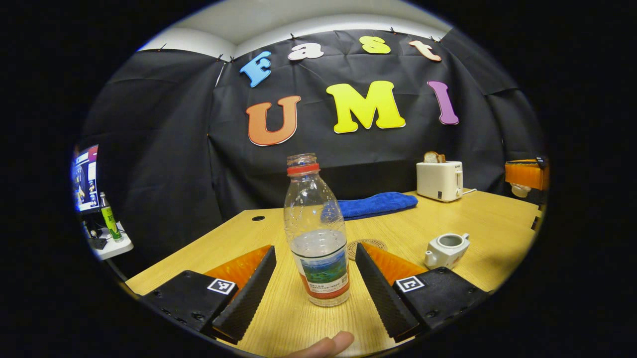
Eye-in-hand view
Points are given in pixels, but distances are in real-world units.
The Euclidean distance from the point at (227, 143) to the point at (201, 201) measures thirty-seven centimetres.
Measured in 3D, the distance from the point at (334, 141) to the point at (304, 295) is sixty-five centimetres.
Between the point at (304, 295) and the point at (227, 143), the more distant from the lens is the point at (227, 143).
